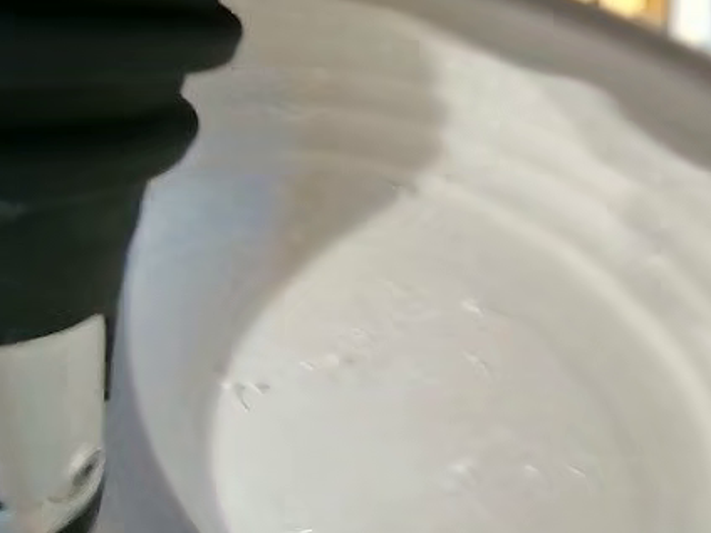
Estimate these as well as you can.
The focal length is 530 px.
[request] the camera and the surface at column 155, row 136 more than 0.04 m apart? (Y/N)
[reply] Y
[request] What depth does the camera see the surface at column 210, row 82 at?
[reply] 0.106 m
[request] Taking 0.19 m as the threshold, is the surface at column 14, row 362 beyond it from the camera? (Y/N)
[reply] N
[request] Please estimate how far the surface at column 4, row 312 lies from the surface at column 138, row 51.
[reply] 0.044 m
